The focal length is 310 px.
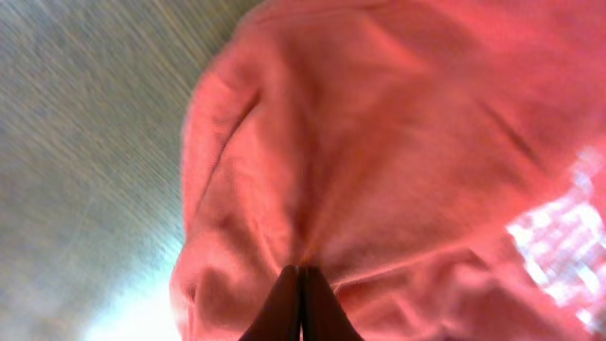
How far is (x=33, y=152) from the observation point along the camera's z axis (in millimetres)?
114

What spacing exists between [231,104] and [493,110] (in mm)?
96

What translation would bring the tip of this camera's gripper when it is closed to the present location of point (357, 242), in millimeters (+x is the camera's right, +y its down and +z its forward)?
(23, -5, 29)

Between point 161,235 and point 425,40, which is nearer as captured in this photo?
point 425,40

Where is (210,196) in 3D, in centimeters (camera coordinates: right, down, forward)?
(-3.6, 1.1, 12.5)

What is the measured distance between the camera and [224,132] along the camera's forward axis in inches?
4.62

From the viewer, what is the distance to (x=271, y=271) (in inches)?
5.04

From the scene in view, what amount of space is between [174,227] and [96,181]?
3.5cm

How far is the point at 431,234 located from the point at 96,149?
0.13m

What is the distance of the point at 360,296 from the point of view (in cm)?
13.8

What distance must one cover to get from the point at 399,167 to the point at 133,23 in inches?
4.08

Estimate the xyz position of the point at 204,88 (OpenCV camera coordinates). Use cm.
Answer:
(-3.4, -2.9, 10.8)

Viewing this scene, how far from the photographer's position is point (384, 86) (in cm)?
10.8

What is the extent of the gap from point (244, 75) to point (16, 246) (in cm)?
12.3

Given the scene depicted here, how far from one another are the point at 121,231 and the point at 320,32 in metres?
0.11

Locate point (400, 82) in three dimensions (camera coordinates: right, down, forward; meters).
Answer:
(0.035, -0.030, 0.108)

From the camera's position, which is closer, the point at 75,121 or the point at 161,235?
the point at 75,121

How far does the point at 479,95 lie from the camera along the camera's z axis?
0.11 m

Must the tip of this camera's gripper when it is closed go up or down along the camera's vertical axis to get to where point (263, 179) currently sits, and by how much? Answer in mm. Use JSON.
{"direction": "up", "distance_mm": 31}

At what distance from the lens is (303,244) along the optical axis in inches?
4.85

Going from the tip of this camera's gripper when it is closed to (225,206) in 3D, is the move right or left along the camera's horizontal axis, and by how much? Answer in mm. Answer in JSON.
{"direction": "left", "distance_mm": 30}

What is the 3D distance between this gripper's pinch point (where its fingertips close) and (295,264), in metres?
0.03

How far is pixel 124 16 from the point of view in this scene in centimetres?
9.7

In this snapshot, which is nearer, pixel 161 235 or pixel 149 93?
pixel 149 93

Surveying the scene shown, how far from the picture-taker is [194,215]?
130 mm
